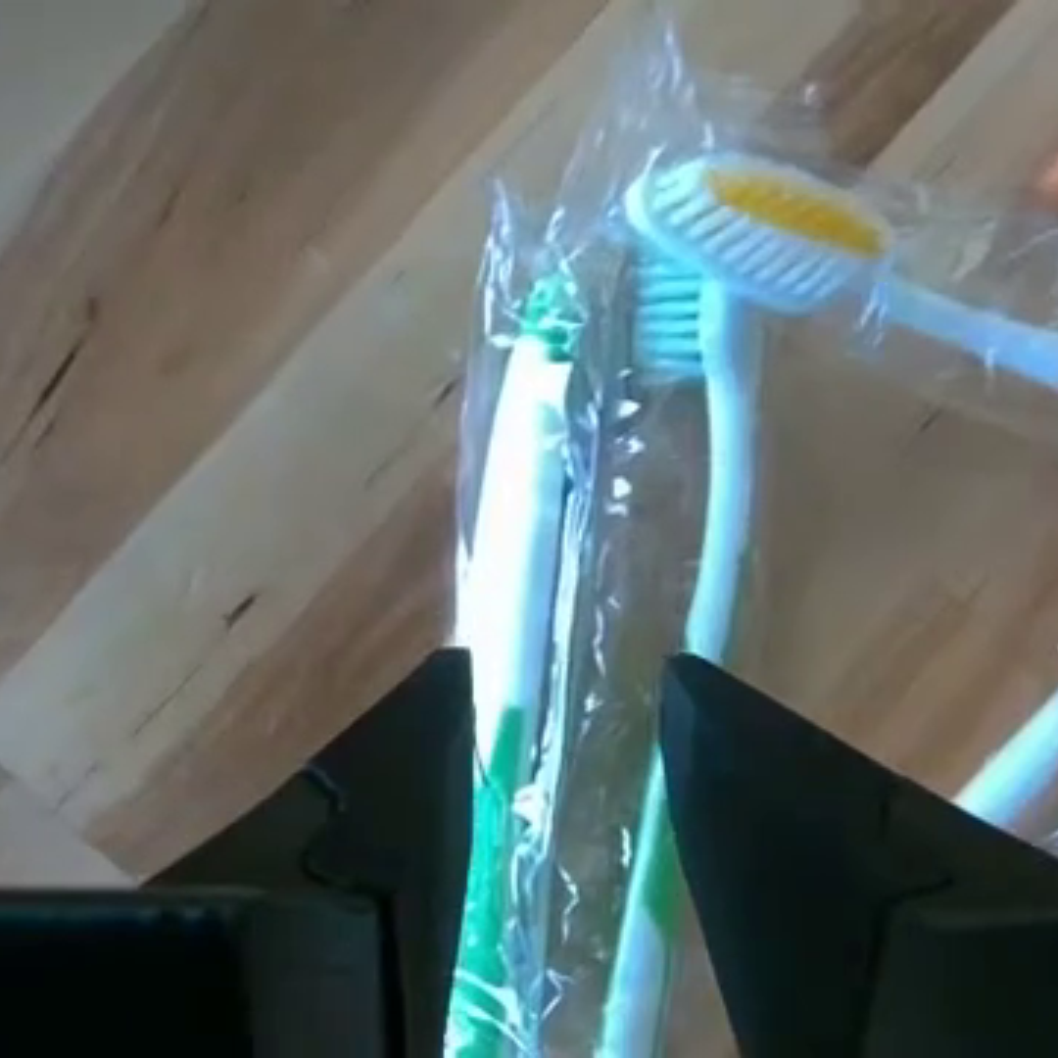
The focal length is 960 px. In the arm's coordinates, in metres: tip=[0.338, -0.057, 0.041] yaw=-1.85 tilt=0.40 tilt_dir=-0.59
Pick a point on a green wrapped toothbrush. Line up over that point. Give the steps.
Green wrapped toothbrush: at (512, 559)
Where the gripper would land: (530, 682)
Offset right in the image ~ -0.002 m
Offset up in the image ~ 0.017 m
Image right, in the arm's axes = (cos(yaw), sin(yaw)) = (cos(-1.85), sin(-1.85)) = (-0.276, -0.961)
Image up, in the arm's axes = (-sin(yaw), cos(yaw)) = (0.961, -0.276)
Move = offset right * image right + offset up * image up = -0.002 * (-0.276, -0.961) + 0.017 * (0.961, -0.276) = (0.017, -0.003) m
Target = tip + move = (0.338, -0.057) + (0.017, -0.003) = (0.355, -0.060) m
Distance to move = sqrt(0.017**2 + (-0.003)**2) = 0.017 m
Lined up already (within 0.02 m)? 0.017 < 0.02, so yes
